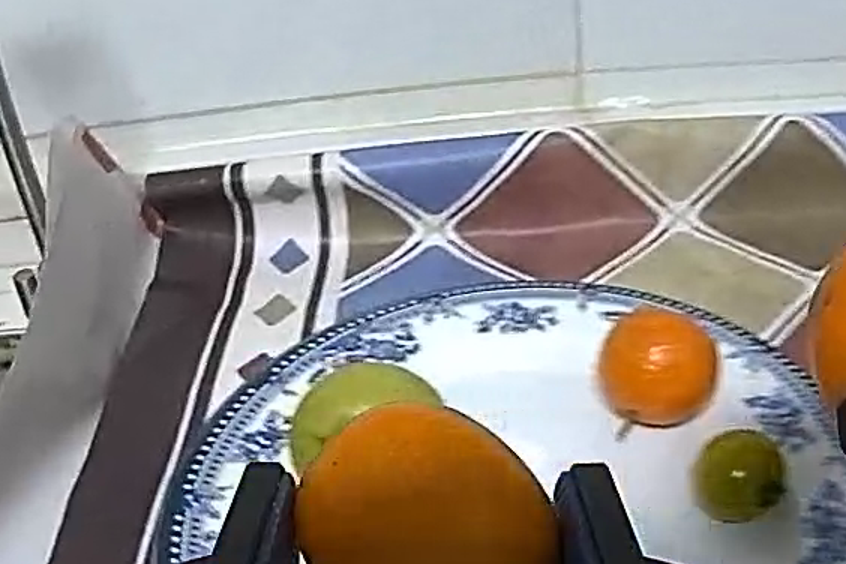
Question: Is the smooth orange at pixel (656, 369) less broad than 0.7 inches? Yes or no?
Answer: No.

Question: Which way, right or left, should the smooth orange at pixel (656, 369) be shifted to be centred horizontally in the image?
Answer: Left.

